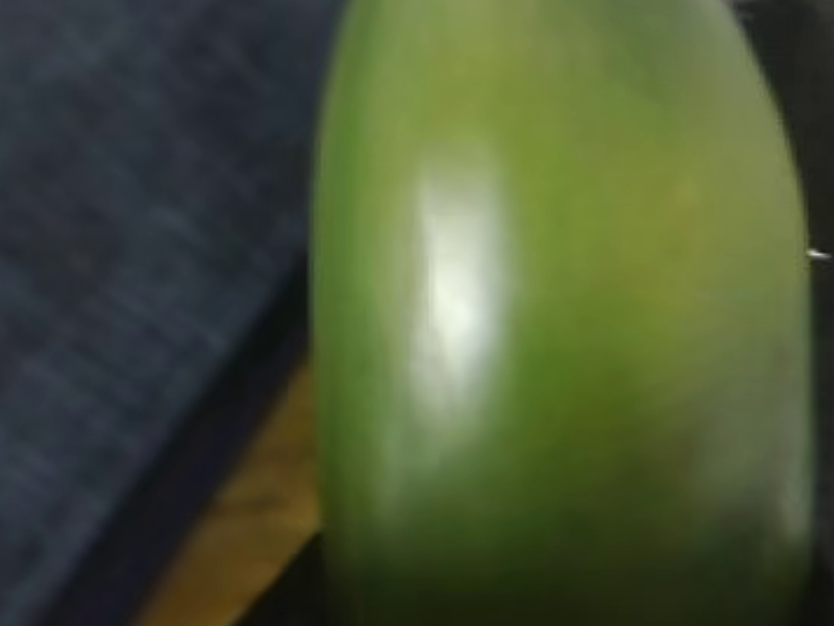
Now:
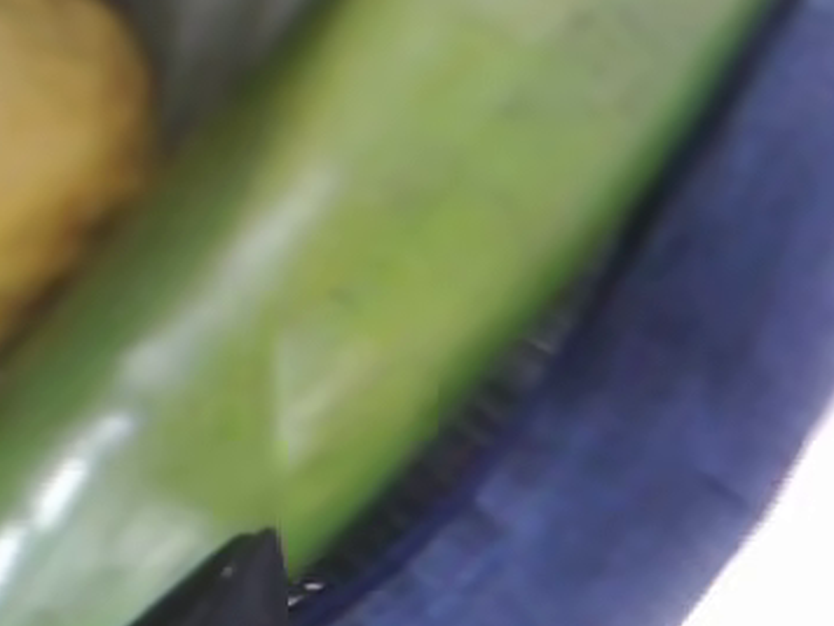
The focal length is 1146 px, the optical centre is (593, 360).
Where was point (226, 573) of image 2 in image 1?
on the gripper
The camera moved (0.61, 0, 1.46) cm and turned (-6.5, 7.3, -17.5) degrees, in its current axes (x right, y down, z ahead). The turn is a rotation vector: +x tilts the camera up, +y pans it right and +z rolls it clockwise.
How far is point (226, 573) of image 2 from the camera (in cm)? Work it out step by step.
Match in image 1: it moves with the camera, so can't triangulate
Estimated depth ≈ 10.3 cm
